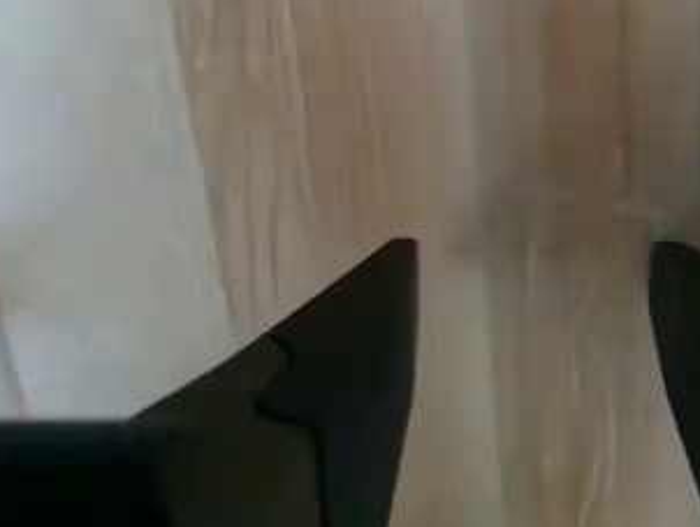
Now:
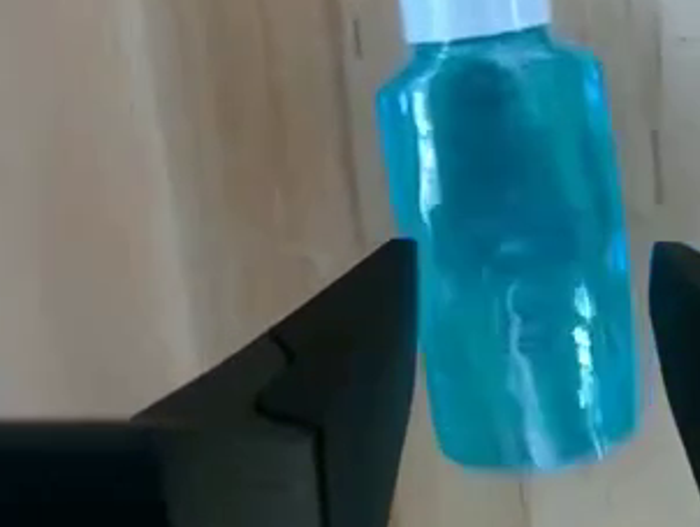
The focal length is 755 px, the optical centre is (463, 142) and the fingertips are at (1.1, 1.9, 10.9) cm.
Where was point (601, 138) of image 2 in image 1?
out of view
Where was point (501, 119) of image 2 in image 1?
out of view
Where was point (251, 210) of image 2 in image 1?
[575, 160]
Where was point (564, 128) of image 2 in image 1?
out of view
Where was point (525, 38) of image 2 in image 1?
out of view
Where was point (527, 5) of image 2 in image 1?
out of view
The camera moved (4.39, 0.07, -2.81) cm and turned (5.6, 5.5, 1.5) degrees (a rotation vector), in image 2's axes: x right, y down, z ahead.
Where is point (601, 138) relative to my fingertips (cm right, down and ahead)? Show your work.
In image 1: out of view, so can't triangulate
Estimated depth ≈ 11.9 cm
Right of the camera = (x - centre x) · depth / focal length = (601 - 463) · 11.9 / 755 = 2.2 cm
Down from the camera = (y - centre y) · depth / focal length = (138 - 142) · 11.9 / 755 = -0.1 cm
From the fingertips = (right, down, depth) - fingertips = (2.2, -0.1, 11.9) - (1.1, 1.9, 10.9) = (1.1, -2.0, 1.0) cm
Between the fingers? no
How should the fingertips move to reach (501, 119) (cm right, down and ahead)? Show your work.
In image 1: out of view, so can't triangulate
Estimated depth ≈ 11.3 cm
Right of the camera = (x - centre x) · depth / focal length = (501 - 463) · 11.3 / 755 = 0.6 cm
Down from the camera = (y - centre y) · depth / focal length = (119 - 142) · 11.3 / 755 = -0.3 cm
From the fingertips = (right, down, depth) - fingertips = (0.6, -0.3, 11.3) - (1.1, 1.9, 10.9) = (-0.5, -2.2, 0.4) cm
Between the fingers? no
